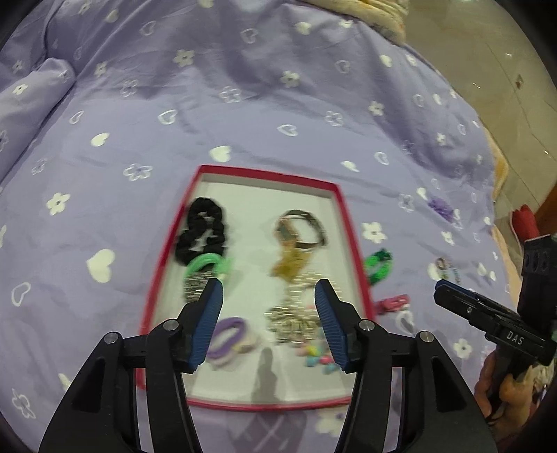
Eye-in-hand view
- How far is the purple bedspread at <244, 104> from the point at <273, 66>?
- 4.6 in.
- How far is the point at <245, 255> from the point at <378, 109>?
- 20.5 in.
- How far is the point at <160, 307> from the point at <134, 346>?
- 5.0 in.
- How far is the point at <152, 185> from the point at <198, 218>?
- 3.9 in.
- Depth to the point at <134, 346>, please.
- 2.5 in.
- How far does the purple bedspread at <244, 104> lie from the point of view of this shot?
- 15.8 in.
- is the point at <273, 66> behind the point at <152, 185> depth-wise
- Yes.
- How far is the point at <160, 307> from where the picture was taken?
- 6.9 in.
